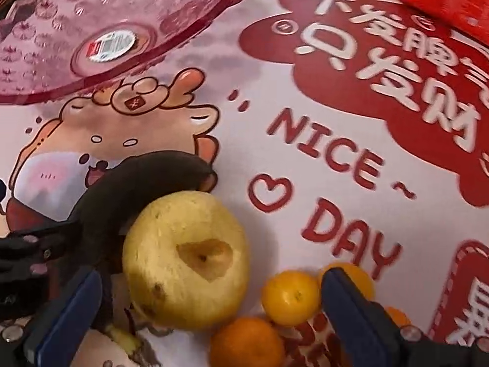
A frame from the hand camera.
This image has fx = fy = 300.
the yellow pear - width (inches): 2.4
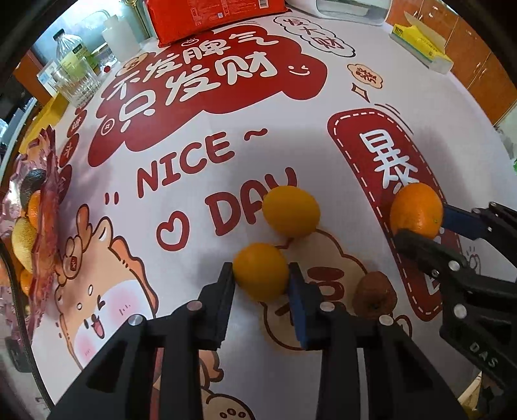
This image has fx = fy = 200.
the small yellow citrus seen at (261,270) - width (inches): 1.3
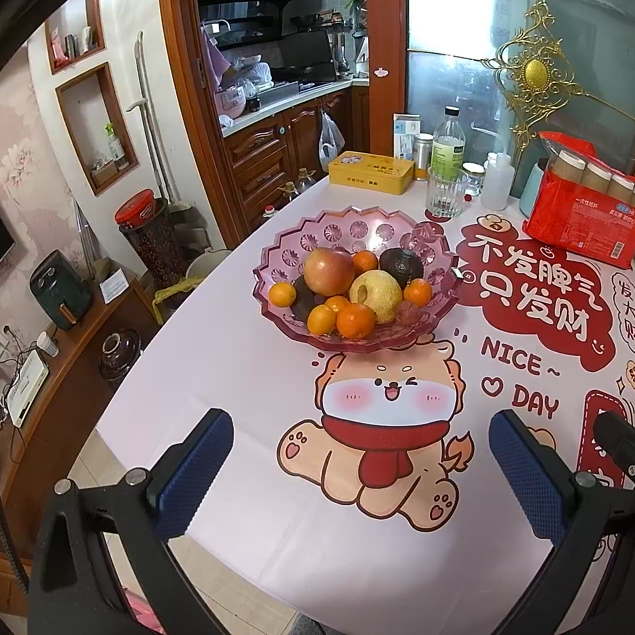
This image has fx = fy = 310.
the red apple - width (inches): 2.6
